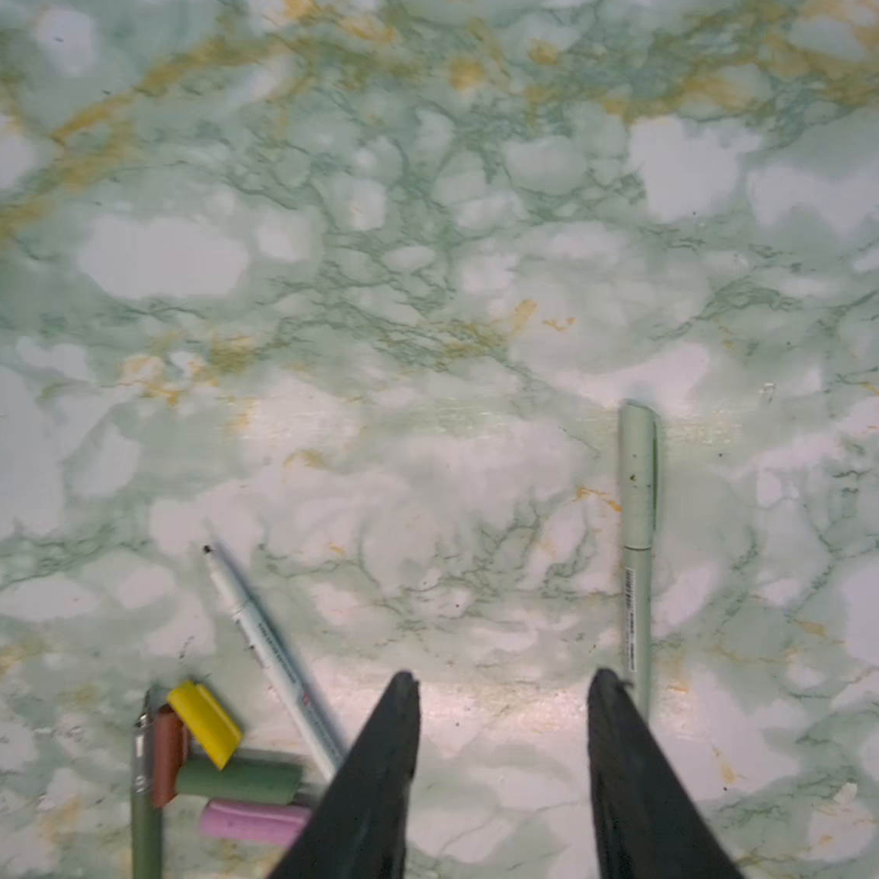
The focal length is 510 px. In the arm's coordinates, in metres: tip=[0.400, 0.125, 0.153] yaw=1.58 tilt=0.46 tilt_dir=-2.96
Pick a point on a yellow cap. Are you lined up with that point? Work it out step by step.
Yellow cap: pixel (209, 722)
Going straight down, the gripper lands at: (521, 518)
Offset right in the image ≈ -0.148 m
Offset up in the image ≈ -0.092 m
Image right, in the arm's axes = (cos(yaw), sin(yaw)) = (cos(1.58), sin(1.58)) = (-0.009, 1.000)
Image up, in the arm's axes = (-sin(yaw), cos(yaw)) = (-1.000, -0.009)
Move = offset right × image right + offset up × image up = -0.148 × (-0.009, 1.000) + (-0.092) × (-1.000, -0.009) = (0.093, -0.147) m
Target = tip + move = (0.400, 0.125) + (0.093, -0.147) = (0.493, -0.022) m
Distance to move = √(0.093² + (-0.147)²) = 0.174 m
Lined up (within 0.02 m)? 0.174 ≥ 0.02, so no
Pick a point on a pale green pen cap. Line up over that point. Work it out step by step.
Pale green pen cap: pixel (636, 418)
Going straight down, the gripper lands at: (521, 518)
Offset right in the image ≈ 0.049 m
Offset up in the image ≈ 0.043 m
Image right, in the arm's axes = (cos(yaw), sin(yaw)) = (cos(1.58), sin(1.58)) = (-0.009, 1.000)
Image up, in the arm's axes = (-sin(yaw), cos(yaw)) = (-1.000, -0.009)
Move = offset right × image right + offset up × image up = 0.049 × (-0.009, 1.000) + 0.043 × (-1.000, -0.009) = (-0.043, 0.049) m
Target = tip + move = (0.400, 0.125) + (-0.043, 0.049) = (0.357, 0.174) m
Distance to move = √((-0.043)² + 0.049²) = 0.065 m
Lined up before the move (within 0.02 m)? 0.065 ≥ 0.02, so no
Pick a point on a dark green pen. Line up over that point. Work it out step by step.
Dark green pen: pixel (143, 809)
Going straight down, the gripper lands at: (521, 518)
Offset right in the image ≈ -0.183 m
Offset up in the image ≈ -0.132 m
Image right, in the arm's axes = (cos(yaw), sin(yaw)) = (cos(1.58), sin(1.58)) = (-0.009, 1.000)
Image up, in the arm's axes = (-sin(yaw), cos(yaw)) = (-1.000, -0.009)
Move = offset right × image right + offset up × image up = -0.183 × (-0.009, 1.000) + (-0.132) × (-1.000, -0.009) = (0.134, -0.182) m
Target = tip + move = (0.400, 0.125) + (0.134, -0.182) = (0.534, -0.057) m
Distance to move = √(0.134² + (-0.182)²) = 0.226 m
Lined up before the move (within 0.02 m)? 0.226 ≥ 0.02, so no
